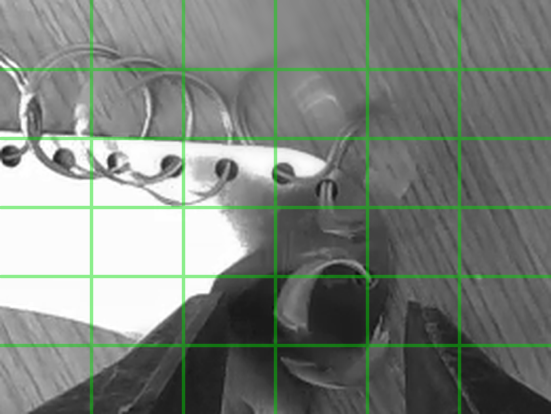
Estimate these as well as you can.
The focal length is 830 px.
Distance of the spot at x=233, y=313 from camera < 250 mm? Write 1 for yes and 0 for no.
1

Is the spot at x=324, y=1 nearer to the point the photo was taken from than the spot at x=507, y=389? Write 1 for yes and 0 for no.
0

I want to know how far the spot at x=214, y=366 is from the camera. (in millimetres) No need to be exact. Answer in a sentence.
The depth at the spot at x=214, y=366 is 136 mm.

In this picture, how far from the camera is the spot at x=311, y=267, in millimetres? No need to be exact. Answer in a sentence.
The camera sees the spot at x=311, y=267 at a depth of 155 mm.

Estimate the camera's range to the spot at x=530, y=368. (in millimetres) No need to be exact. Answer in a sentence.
The camera is separated from the spot at x=530, y=368 by 153 mm.

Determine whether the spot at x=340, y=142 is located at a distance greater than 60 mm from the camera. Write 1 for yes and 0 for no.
1

